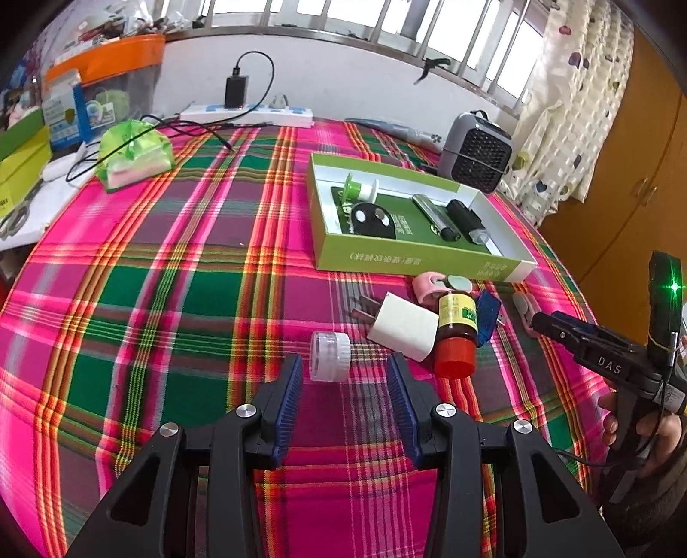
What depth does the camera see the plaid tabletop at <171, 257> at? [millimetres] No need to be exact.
Approximately 168 mm.

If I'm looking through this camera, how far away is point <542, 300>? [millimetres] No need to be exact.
I'd say 253 mm.

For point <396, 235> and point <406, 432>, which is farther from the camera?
The farther one is point <396, 235>.

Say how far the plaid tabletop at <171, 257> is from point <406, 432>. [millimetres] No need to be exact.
Roughly 190 mm.

